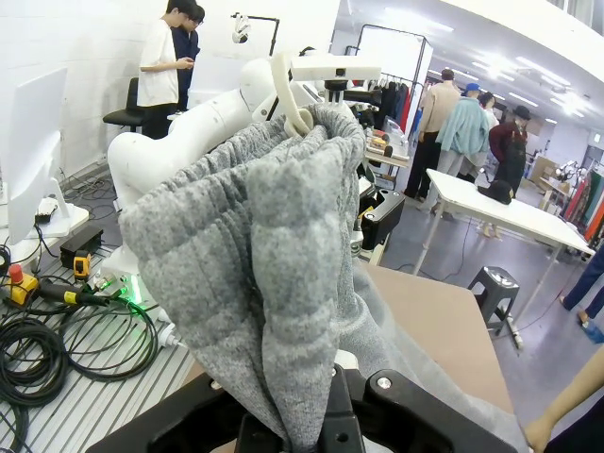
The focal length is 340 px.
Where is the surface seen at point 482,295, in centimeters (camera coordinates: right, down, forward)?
(123.9, 42.4, 209.6)

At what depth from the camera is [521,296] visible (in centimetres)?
253.8

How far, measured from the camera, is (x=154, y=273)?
66mm

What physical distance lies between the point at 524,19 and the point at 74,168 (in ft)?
16.323

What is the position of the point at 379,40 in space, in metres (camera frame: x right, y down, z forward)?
(1.075, -2.680, 4.118)

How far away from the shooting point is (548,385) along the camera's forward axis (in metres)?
1.615

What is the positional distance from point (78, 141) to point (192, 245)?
3321mm

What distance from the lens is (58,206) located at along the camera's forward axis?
0.923 meters

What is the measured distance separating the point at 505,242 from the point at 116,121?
4316mm

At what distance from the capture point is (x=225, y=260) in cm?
7.0

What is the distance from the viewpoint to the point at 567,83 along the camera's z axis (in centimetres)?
360.3

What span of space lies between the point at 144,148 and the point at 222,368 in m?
0.664

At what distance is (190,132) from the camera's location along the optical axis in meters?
0.642

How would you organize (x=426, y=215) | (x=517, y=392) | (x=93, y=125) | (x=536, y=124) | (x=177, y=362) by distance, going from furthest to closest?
(x=536, y=124) → (x=426, y=215) → (x=93, y=125) → (x=517, y=392) → (x=177, y=362)

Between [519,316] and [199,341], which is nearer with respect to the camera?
[199,341]

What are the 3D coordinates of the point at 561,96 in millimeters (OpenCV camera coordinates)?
(4279, -2268, 4149)

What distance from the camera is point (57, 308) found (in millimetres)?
651

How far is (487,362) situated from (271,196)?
728mm

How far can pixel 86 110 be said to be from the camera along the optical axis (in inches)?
99.81

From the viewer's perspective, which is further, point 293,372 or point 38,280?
point 38,280

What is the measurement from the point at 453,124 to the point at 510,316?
2.105 metres

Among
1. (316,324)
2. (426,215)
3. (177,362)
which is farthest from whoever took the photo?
(426,215)

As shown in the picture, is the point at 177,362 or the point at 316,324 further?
the point at 177,362
